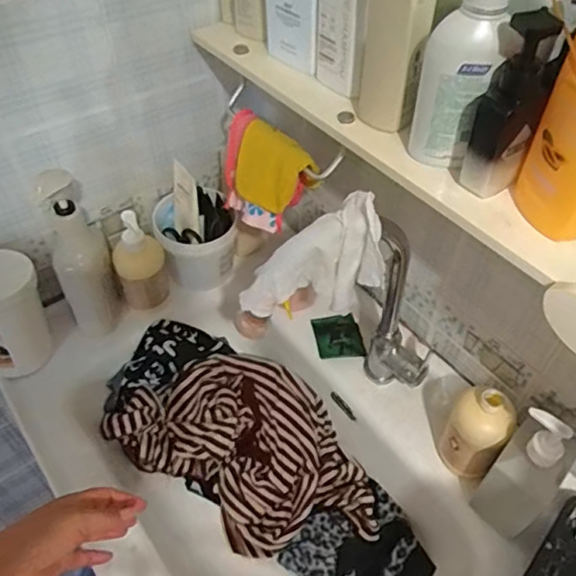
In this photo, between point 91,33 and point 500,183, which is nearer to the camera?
point 500,183

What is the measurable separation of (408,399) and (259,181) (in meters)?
0.37

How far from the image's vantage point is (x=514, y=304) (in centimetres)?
59.9

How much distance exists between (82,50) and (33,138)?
13.4 cm

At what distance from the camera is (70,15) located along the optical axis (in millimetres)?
636

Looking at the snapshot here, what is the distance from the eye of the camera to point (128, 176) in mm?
827

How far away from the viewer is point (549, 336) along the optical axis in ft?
1.91

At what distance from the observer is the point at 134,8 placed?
2.218 feet

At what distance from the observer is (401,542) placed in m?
0.72

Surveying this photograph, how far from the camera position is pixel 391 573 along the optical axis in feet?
2.30

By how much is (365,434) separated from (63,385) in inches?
17.91

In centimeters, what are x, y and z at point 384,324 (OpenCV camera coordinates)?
(13.2, 4.9, 72.0)

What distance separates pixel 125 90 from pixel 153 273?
0.851 ft

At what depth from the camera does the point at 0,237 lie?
75.2 cm

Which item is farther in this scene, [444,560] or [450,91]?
[444,560]

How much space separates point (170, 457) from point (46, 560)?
0.34 meters

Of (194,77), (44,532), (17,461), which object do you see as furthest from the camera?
(17,461)

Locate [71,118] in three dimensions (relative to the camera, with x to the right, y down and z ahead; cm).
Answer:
(-28.8, -22.8, 72.3)

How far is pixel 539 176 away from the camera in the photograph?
432 mm

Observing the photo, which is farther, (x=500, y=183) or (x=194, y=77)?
(x=194, y=77)

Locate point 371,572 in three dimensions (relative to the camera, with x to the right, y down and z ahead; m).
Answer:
(0.112, 0.374, 0.714)

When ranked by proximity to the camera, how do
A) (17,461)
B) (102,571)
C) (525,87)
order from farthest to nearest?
(17,461)
(102,571)
(525,87)

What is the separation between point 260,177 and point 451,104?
0.27 m
